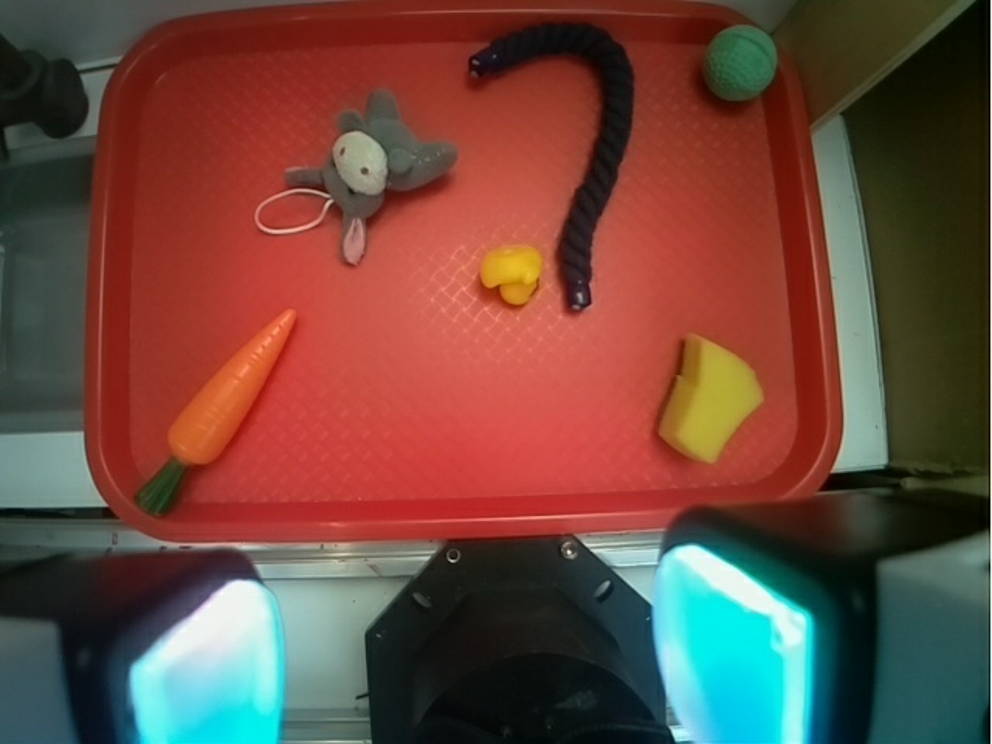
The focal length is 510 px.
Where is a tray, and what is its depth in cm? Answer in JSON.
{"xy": [467, 464], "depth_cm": 28.1}
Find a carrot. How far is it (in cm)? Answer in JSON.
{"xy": [233, 403], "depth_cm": 26.1}
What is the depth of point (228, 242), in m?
0.286
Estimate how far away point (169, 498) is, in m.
0.261
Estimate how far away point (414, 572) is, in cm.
27.3
